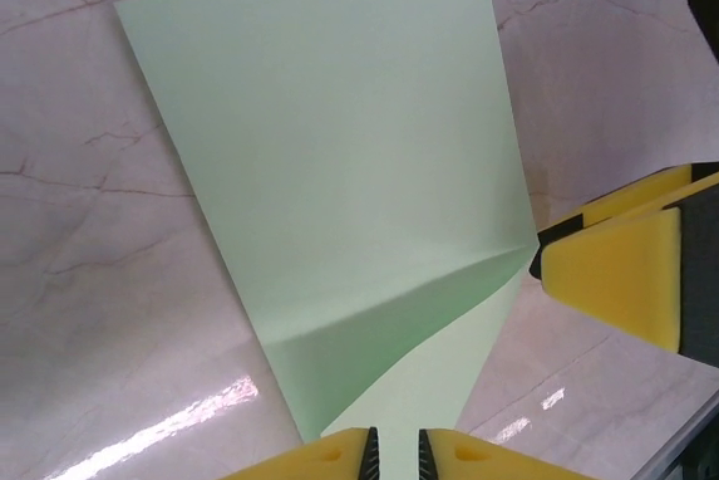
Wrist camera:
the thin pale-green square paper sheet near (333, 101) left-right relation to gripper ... left
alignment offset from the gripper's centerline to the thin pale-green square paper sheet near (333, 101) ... left: 1.8cm; up: 5.3cm
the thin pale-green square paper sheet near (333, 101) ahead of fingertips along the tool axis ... 8.0cm
